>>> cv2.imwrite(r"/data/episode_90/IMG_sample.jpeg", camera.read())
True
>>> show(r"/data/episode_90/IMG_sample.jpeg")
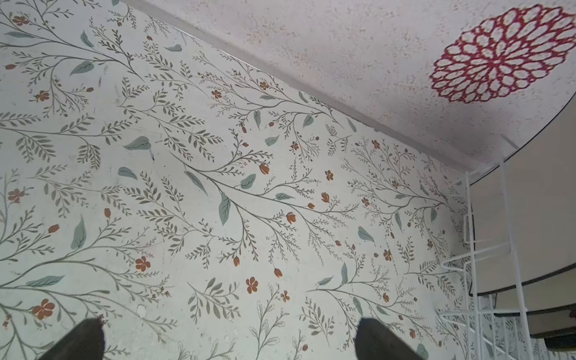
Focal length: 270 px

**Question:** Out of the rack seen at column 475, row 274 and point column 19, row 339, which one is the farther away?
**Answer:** The rack seen at column 475, row 274.

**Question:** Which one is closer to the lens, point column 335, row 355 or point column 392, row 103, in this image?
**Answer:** Point column 335, row 355.

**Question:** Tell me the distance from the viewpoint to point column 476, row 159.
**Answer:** 73.4 cm.

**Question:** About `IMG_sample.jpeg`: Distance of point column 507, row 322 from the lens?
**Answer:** 55.6 cm.

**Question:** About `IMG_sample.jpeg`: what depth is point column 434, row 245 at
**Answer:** 53.2 cm.

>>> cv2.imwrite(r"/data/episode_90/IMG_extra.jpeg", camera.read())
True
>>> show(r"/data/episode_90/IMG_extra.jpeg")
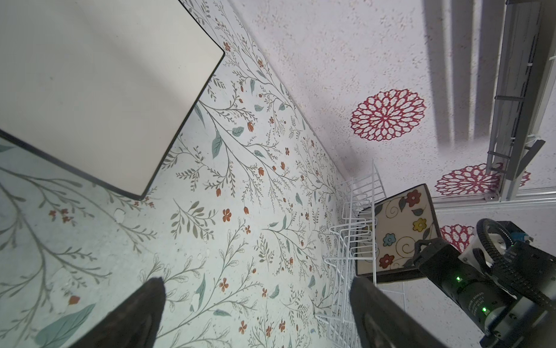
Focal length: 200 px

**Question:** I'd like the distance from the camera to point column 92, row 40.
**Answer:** 16.2 cm.

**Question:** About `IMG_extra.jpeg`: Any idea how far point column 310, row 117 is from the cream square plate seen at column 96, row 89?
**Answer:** 51.7 cm.

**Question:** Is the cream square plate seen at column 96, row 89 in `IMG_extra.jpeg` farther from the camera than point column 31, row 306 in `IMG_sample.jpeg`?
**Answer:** No.

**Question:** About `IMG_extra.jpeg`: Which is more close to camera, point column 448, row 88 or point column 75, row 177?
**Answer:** Point column 75, row 177.

